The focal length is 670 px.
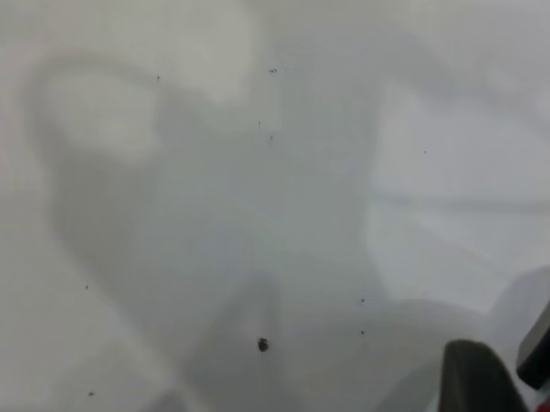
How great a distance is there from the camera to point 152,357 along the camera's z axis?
20.9cm

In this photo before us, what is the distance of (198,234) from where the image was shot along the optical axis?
23.0 cm

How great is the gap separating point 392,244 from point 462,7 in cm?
12.9

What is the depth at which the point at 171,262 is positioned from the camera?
222mm

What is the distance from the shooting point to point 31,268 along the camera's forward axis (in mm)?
202

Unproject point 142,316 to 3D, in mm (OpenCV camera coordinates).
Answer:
(-41, 35, 212)

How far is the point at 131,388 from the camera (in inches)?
8.03

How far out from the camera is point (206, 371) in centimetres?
21.5

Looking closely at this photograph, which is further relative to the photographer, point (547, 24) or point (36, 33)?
point (547, 24)

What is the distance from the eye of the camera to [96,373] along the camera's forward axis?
0.201m

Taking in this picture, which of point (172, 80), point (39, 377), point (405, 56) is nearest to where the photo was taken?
point (39, 377)

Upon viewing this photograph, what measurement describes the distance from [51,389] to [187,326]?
0.147ft

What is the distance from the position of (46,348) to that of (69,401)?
0.66 inches

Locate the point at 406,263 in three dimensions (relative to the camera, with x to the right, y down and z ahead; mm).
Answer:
(52, 23, 266)

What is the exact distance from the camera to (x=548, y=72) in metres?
0.336

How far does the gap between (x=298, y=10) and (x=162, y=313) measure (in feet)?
0.454

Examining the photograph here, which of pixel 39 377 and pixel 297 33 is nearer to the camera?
pixel 39 377

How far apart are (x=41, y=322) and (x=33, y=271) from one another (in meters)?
0.015

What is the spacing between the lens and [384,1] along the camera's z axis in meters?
0.301

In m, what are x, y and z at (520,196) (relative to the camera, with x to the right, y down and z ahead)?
(0.111, -0.004, 0.305)

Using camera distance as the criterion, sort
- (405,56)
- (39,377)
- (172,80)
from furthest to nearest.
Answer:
(405,56)
(172,80)
(39,377)

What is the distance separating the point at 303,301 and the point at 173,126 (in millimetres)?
77
